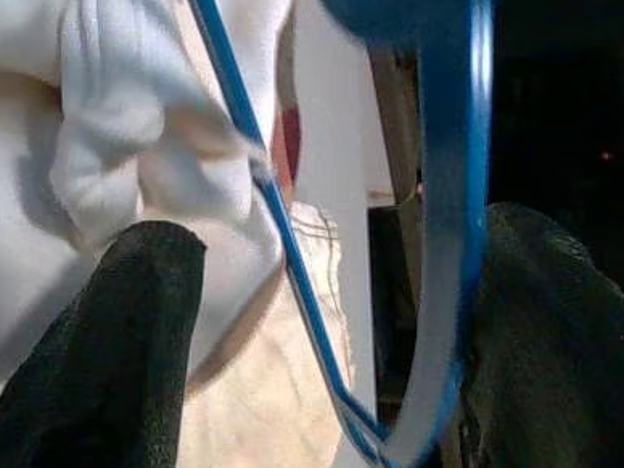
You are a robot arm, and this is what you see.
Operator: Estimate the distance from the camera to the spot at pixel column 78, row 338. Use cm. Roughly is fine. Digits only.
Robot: 7
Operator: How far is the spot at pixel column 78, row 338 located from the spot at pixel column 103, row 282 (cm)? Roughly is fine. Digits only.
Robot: 1
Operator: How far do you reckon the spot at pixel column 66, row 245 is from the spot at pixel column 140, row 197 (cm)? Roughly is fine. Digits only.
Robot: 2
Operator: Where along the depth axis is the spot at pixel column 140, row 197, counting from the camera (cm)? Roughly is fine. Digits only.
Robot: 13
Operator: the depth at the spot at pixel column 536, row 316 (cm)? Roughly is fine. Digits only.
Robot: 8
